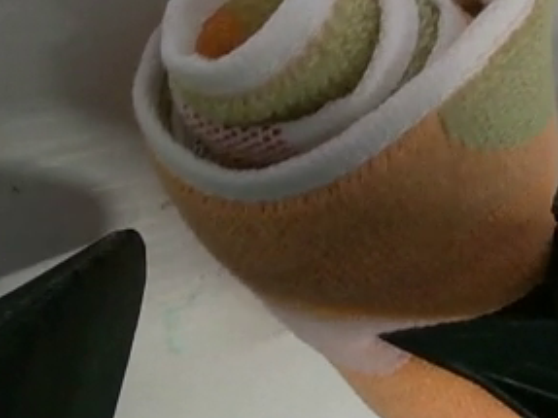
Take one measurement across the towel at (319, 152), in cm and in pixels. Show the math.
Real size ≈ 6.2 cm
Edges: (156, 158), (556, 144)
Size in pixels = √((556 − 156)² + (158 − 144)²) = 400 px
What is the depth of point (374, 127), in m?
0.099
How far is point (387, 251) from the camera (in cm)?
11.6
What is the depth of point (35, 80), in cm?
12.4
